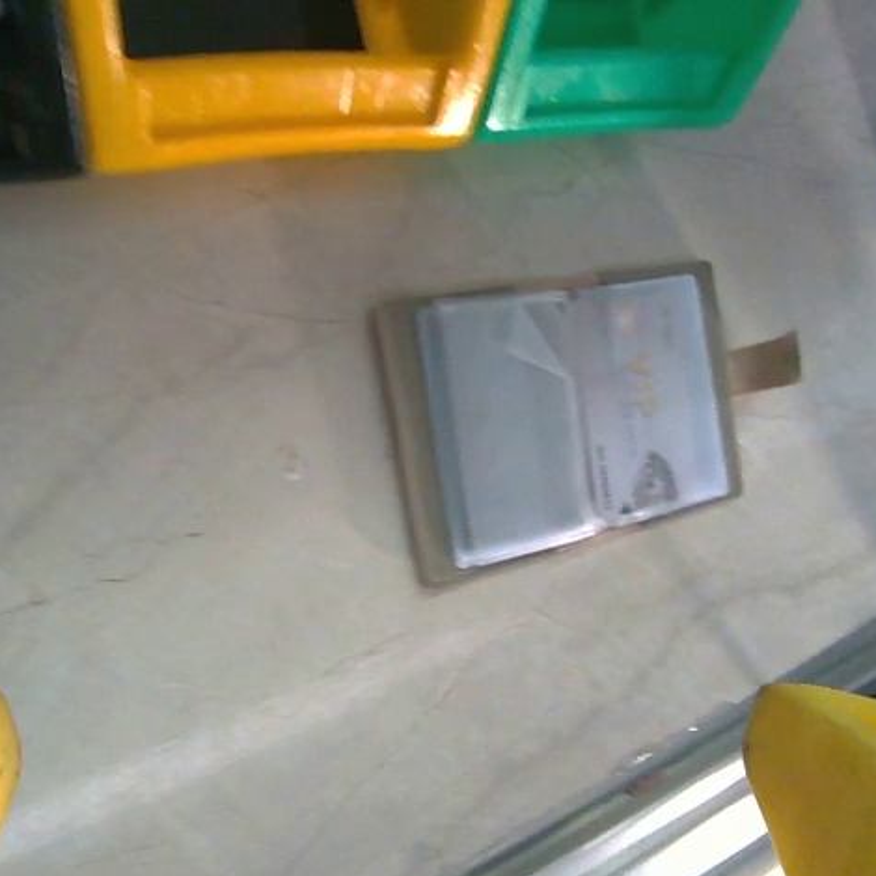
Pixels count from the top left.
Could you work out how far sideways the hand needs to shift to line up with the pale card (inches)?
Right: 4.5 inches
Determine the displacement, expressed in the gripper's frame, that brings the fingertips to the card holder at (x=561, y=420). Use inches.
Right: 2.8 inches, down: 1.5 inches, forward: 7.3 inches
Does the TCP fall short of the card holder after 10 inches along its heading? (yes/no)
No
